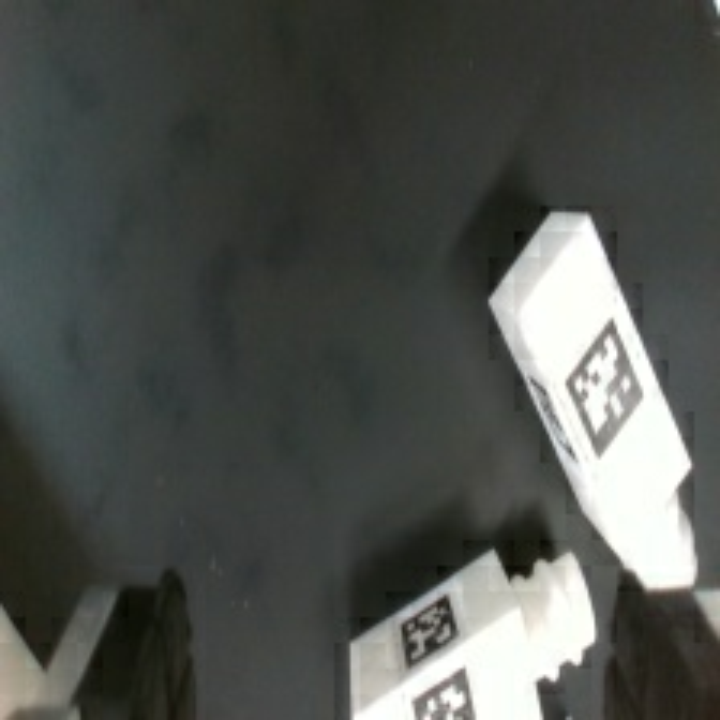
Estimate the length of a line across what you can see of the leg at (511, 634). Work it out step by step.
Real size ≈ 8.7 cm
Edges: (361, 634), (593, 634)
Size in the image = 593 - 361 = 232 px
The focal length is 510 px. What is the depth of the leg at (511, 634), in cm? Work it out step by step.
Distance from the camera = focal length × real size / size in the image = 510 × 8.7 / 232 = 19.1 cm
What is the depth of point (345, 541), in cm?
20.3
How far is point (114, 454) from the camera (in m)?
0.195
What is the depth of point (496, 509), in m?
0.205
